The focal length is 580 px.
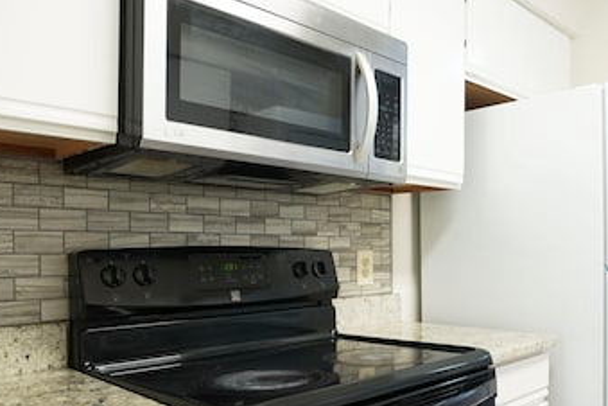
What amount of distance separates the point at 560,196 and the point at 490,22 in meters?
0.70

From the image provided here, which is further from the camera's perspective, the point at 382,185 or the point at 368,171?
the point at 382,185

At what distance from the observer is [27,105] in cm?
108

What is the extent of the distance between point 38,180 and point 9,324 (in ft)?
1.02

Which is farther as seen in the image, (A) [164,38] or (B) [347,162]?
(B) [347,162]

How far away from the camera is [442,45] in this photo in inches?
71.7

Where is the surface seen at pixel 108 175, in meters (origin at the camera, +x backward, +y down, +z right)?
(-1.48, -0.06, -0.45)

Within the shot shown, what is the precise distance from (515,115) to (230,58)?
1.07 metres

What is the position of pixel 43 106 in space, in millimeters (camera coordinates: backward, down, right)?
(-1097, -161, -433)

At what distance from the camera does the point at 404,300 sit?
7.06 ft

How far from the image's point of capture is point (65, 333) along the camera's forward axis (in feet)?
4.49

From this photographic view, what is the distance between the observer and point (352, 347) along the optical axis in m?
1.58

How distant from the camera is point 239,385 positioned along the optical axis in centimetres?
115

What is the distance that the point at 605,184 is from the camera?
1635 millimetres

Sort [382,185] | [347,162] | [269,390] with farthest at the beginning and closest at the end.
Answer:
[382,185], [347,162], [269,390]

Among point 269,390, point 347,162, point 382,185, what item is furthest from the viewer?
point 382,185

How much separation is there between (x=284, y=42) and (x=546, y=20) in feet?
4.87

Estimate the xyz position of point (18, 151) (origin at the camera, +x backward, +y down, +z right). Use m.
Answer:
(-1.36, -0.10, -0.59)

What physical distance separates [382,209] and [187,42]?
3.55 ft

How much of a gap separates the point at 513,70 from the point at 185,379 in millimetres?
1618

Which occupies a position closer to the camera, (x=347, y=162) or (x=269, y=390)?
(x=269, y=390)

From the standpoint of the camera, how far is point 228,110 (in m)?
1.26

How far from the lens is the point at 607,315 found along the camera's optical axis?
1.61 metres
